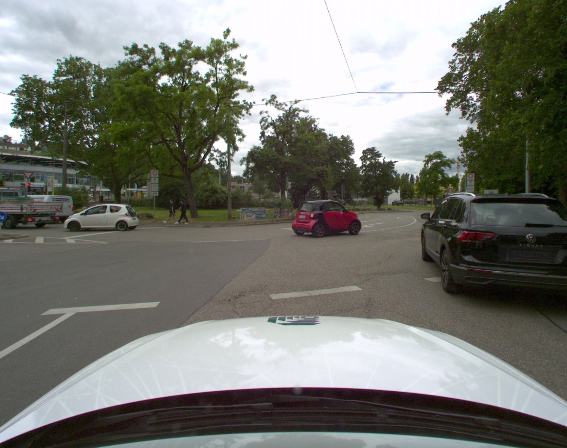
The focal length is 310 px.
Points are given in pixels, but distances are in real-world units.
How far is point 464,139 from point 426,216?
24.0 metres

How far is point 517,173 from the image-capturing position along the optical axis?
3147cm

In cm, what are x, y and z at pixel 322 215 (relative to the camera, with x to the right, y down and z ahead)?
(160, -35, 1279)

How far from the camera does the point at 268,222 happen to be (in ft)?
77.4

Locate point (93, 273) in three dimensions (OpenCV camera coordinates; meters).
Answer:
(-4.06, 1.03, 6.93)

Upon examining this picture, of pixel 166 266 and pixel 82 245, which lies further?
pixel 82 245

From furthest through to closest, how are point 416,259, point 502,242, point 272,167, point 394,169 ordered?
1. point 394,169
2. point 272,167
3. point 416,259
4. point 502,242

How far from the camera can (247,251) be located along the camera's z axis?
30.6 ft

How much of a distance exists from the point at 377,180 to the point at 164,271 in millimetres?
57074

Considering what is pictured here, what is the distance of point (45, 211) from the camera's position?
1825cm

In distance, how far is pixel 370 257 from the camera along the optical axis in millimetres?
8118

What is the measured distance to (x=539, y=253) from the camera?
13.6 ft

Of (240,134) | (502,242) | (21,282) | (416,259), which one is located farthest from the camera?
(240,134)

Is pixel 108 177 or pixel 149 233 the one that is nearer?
pixel 149 233

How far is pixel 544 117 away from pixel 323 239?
12604 mm

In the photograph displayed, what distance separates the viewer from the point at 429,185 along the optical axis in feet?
223

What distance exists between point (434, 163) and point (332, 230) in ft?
214

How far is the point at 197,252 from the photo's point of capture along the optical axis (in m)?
9.29

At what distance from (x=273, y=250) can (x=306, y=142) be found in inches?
858

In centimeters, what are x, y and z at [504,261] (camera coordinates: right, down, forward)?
(300, 49, 424)

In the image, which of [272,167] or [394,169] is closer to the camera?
[272,167]

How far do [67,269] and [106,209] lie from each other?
10619mm

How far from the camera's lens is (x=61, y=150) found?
34533 millimetres
